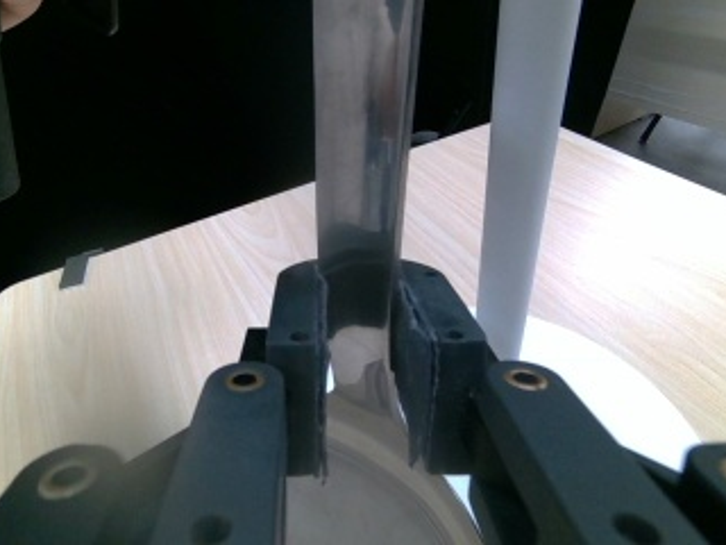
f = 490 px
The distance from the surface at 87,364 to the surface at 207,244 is 154 millimetres.
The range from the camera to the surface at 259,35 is 949 millimetres.
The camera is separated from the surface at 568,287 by 371 millimetres.
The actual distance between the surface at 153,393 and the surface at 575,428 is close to 312 millimetres.
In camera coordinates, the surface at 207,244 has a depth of 451 millimetres.
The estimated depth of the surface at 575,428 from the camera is 63 millimetres.
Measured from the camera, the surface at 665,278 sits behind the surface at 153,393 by 52 millimetres.
